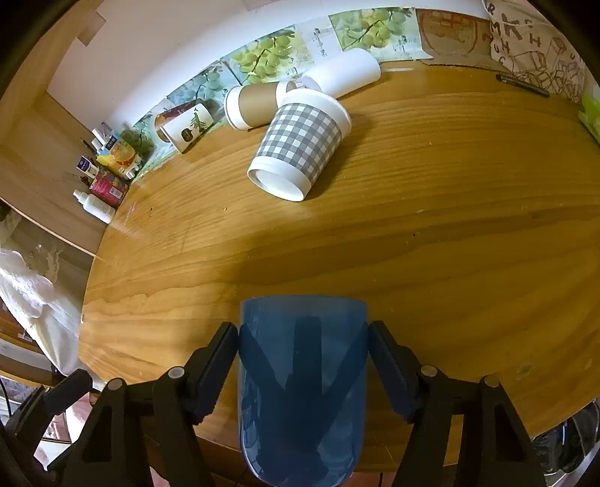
(1) depth of the spot at <242, 361>
Give it in inches. Round it. Spell it out.
Solution: Four inches.
(2) Guess how far the spot at <357, 406> is from the lens. Give it in inches. Round it. Spell it out.
Solution: Four inches.
(3) How far into the scene is the spot at <337, 145>, counting from the camera, in inches? Round it. Spell it out.
Solution: Seven inches.
(4) Work out which of the spot at <292, 463> and the spot at <128, 315> is closer to the camera.
Solution: The spot at <292, 463>.
(5) Checking: how far is the spot at <267, 151> from my camera right now, in inches? Round it. Spell it out.
Solution: Six inches.
(6) If I'm looking through this camera, how far away is the spot at <137, 335>, in inches? Round it. Spell it out.
Solution: Nine inches.
(7) Let me check the distance from the spot at <357, 406> to the spot at <267, 151>. Give it in inches. Round it. Spell it out.
Solution: Seven inches.
